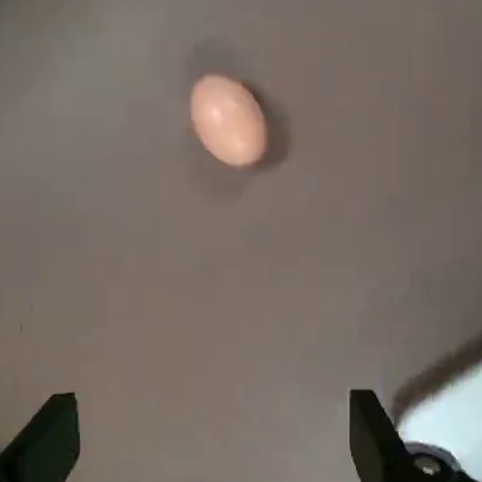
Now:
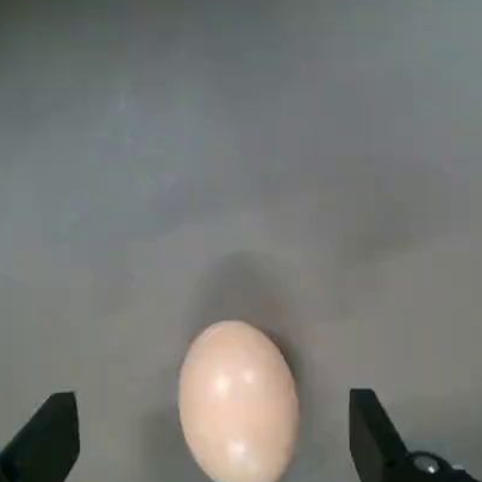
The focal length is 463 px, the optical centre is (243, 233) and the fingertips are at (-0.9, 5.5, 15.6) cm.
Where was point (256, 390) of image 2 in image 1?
[240, 113]
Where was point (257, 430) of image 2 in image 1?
[244, 132]
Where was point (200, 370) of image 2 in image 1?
[204, 109]
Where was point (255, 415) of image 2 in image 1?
[241, 126]
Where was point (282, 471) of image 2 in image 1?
[264, 152]
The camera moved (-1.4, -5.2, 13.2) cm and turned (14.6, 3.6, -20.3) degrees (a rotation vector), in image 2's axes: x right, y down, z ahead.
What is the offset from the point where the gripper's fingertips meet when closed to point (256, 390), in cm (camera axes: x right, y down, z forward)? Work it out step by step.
Same point in image 1: (240, 113)
Lens distortion: small
With the camera's turn undone = (240, 113) rotated by (-14.6, -3.6, 20.3) degrees = (232, 232)
Shift in y = 232 - 390 = -158 px
Pixels from centre = 232 - 233 = -1 px
Depth = (focal length * move down - pixels from centre * move ahead) / shift = (463 * (-5.2) - (-1) * 13.2) / (-158) = (-2407.6 - (-13.2)) / (-158) = -2394.4 / (-158) = 15.2 cm
Right of the camera = (x - centre x) * depth / focal length = (256 - 243) * 15.2 / 463 = 0.4 cm
Down from the camera = (y - centre y) * depth / focal length = (390 - 233) * 15.2 / 463 = 5.2 cm
Offset = (right, down, depth) - fingertips = (0.4, 5.2, 15.2) - (-0.9, 5.5, 15.6) = (1.3, -0.3, -0.4) cm
Between the fingers? yes
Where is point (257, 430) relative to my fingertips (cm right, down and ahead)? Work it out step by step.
Same point in image 1: (244, 132)
Lens distortion: small
With the camera's turn undone = (244, 132) rotated by (-14.6, -3.6, 20.3) degrees = (229, 251)
Shift in y = 251 - 430 = -179 px
Pixels from centre = 251 - 233 = 18 px
Depth = (focal length * move down - pixels from centre * move ahead) / shift = (463 * (-5.2) - 18 * 13.2) / (-179) = (-2407.6 - 237.6) / (-179) = -2645.2 / (-179) = 14.8 cm
Right of the camera = (x - centre x) * depth / focal length = (257 - 243) * 14.8 / 463 = 0.4 cm
Down from the camera = (y - centre y) * depth / focal length = (430 - 233) * 14.8 / 463 = 6.3 cm
Offset = (right, down, depth) - fingertips = (0.4, 6.3, 14.8) - (-0.9, 5.5, 15.6) = (1.3, 0.8, -0.8) cm
Between the fingers? yes
